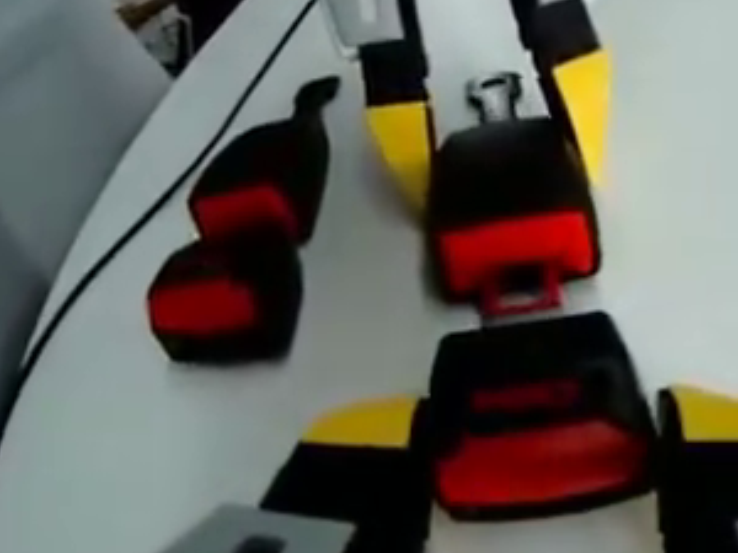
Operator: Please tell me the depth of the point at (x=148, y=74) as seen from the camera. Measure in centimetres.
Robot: 42.3
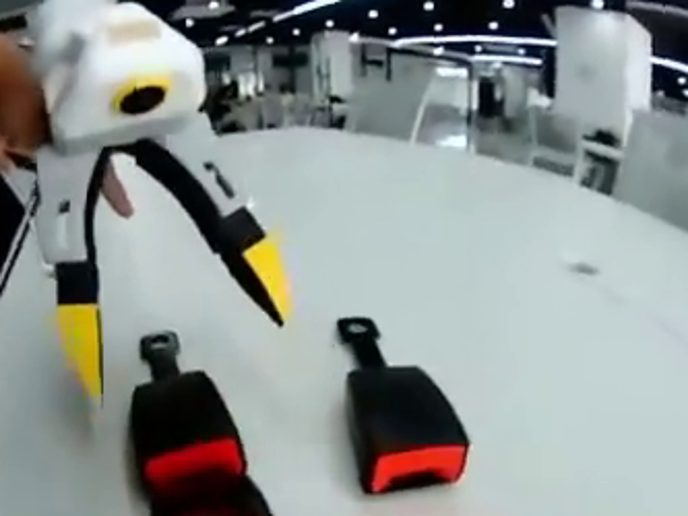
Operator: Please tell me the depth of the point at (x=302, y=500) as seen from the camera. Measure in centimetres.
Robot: 17.3
